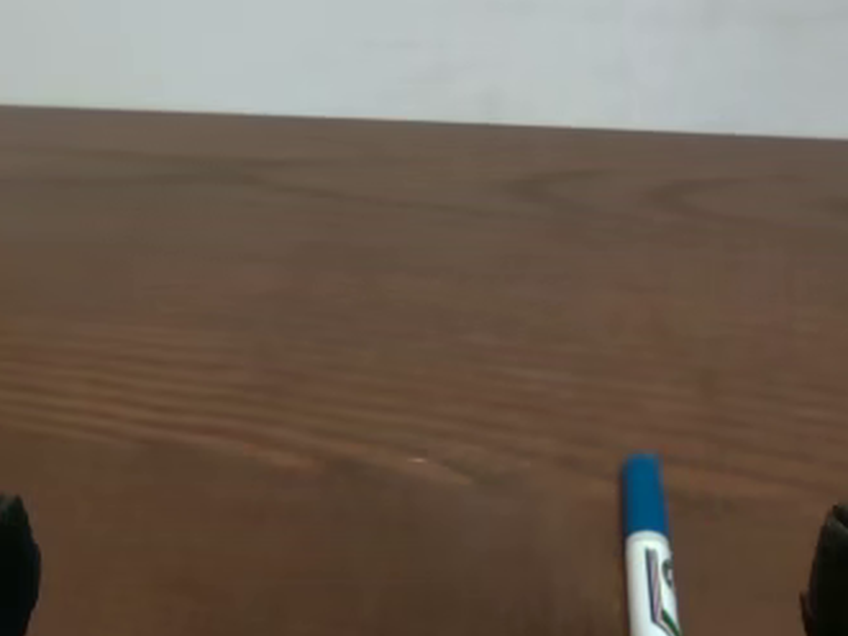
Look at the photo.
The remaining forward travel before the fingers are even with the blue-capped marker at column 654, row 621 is 10.4 cm.
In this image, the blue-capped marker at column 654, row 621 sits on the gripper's right.
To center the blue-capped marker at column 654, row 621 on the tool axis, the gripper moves 7.3 cm to the right and 13.8 cm down.
